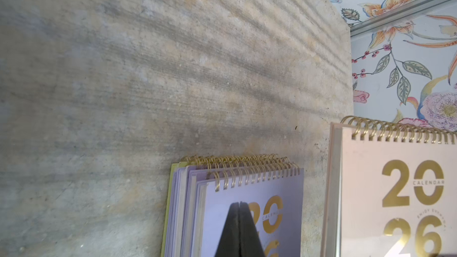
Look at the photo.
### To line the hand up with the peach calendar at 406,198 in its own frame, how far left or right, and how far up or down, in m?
right 0.140 m; down 0.033 m

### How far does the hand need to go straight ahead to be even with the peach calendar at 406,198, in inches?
1.4 in

